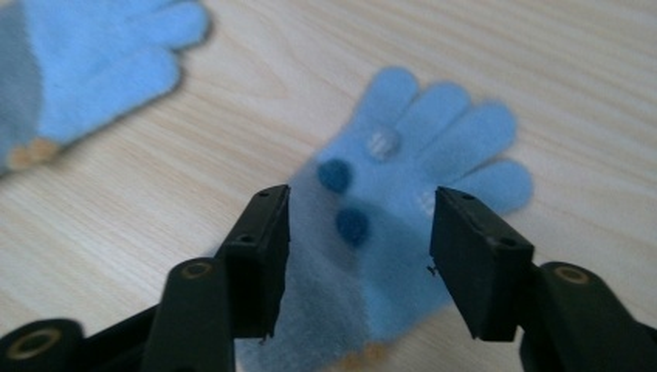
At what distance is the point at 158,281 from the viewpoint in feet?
0.450

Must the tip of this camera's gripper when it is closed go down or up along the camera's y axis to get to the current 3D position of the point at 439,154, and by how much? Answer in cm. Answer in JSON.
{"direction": "up", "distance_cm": 1.8}

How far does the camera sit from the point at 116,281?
0.139 meters

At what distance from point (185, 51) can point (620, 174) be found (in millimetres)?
188

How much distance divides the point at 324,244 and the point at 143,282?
3.11 inches

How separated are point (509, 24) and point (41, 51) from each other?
0.202 meters

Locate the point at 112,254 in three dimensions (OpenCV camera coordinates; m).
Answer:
(-0.091, 0.029, 0.140)

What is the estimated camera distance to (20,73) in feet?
0.469

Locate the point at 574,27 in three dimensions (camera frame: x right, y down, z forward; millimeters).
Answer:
(103, -66, 139)

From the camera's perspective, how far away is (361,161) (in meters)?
0.125

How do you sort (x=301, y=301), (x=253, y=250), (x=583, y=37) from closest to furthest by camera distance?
(x=253, y=250), (x=301, y=301), (x=583, y=37)

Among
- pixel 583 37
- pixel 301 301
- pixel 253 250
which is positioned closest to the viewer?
pixel 253 250

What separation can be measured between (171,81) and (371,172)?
3.73 inches

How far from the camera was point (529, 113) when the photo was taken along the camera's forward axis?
0.445ft

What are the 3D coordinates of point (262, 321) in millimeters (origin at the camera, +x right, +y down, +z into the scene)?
(-14, 29, 72)

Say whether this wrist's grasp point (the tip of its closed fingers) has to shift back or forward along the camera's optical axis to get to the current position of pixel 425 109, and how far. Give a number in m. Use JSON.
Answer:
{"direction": "forward", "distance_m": 0.020}

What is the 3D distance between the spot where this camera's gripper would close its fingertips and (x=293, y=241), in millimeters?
26

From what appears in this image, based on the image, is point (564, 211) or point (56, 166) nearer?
point (564, 211)

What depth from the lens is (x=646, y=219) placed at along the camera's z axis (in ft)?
0.412

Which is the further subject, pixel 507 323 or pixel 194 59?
pixel 194 59

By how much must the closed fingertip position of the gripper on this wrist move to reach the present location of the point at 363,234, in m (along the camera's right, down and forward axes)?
(0.004, 0.011, 0.007)

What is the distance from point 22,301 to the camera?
0.460 feet

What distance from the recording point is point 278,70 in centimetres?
14.8

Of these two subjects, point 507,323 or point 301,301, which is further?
point 301,301

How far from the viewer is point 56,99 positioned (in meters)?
0.143

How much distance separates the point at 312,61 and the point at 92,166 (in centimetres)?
10.8

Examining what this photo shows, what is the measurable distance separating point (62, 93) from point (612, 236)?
0.229 metres
